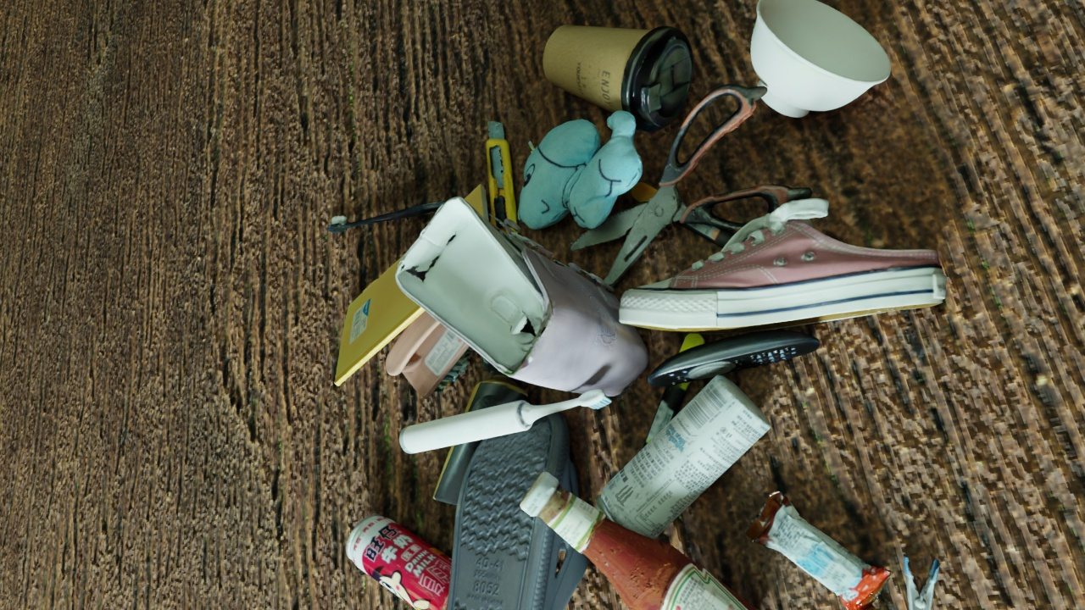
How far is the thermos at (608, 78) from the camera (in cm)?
72.4
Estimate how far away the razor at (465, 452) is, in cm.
72.9
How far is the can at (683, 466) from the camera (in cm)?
62.5
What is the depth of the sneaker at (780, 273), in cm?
60.2
